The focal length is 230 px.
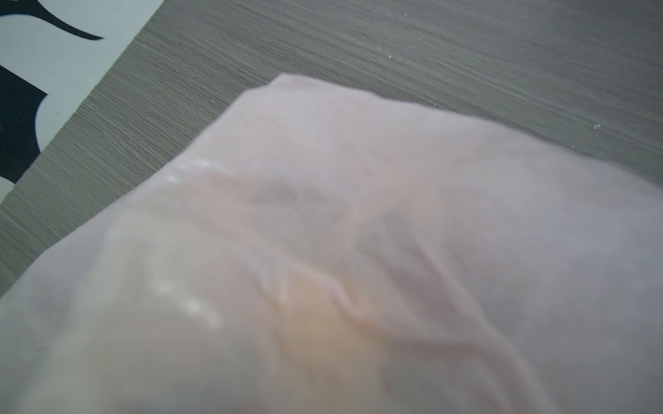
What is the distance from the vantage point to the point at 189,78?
25.9 centimetres

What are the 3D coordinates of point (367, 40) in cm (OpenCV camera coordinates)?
(5.4, -16.7, 24.5)

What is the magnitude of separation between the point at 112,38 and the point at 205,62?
17.9 cm

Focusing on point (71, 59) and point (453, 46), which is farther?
point (71, 59)

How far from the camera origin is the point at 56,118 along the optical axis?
0.310 metres

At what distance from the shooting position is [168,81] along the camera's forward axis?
0.261m

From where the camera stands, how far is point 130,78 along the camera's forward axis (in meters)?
0.269

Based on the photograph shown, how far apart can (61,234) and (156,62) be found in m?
0.200

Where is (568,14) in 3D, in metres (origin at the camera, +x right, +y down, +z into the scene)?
(0.245, -0.177, 0.226)

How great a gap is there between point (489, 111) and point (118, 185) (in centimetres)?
36.8

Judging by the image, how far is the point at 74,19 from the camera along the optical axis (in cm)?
28.3

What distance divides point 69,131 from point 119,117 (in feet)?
0.203

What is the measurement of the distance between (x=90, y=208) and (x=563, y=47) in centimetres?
48.3

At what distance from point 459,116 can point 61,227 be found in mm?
400

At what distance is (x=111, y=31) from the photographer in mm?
316

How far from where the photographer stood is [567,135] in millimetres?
200

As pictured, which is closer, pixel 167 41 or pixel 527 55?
pixel 527 55

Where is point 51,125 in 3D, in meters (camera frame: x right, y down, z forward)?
(-0.354, -0.105, 0.309)

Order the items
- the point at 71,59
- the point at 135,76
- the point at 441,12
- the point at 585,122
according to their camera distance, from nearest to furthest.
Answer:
the point at 585,122 → the point at 441,12 → the point at 135,76 → the point at 71,59

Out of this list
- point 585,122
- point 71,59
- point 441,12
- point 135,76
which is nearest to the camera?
point 585,122

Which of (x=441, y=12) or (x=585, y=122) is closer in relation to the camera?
(x=585, y=122)

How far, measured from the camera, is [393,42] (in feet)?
0.789

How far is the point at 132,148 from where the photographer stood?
0.246 metres
